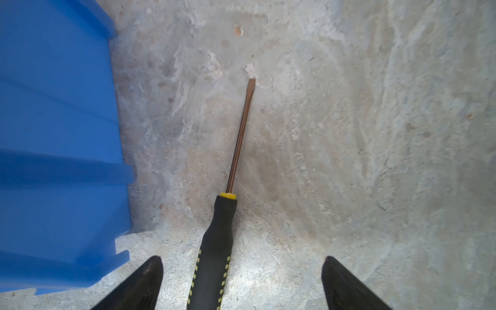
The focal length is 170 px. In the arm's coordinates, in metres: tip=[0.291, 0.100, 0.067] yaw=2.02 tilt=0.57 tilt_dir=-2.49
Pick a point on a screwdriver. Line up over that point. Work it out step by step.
Screwdriver: at (205, 295)
Where the gripper would land: (252, 230)
Offset right in the image: about -0.031 m
Offset up in the image: about -0.036 m
Image right, in the arm's axes = (cos(yaw), sin(yaw)) = (cos(2.02), sin(2.02)) = (-0.434, 0.901)
Image up, in the arm's axes = (-sin(yaw), cos(yaw)) = (-0.901, -0.434)
Move = offset right * image right + offset up * image up = -0.031 * (-0.434, 0.901) + (-0.036) * (-0.901, -0.434) = (0.046, -0.012) m
New position = tip + move = (0.291, 0.100) + (0.046, -0.012) = (0.337, 0.088) m
Length of the move = sqrt(0.046^2 + (-0.012)^2) = 0.048 m
Already lined up (within 0.02 m)? 0.048 >= 0.02, so no
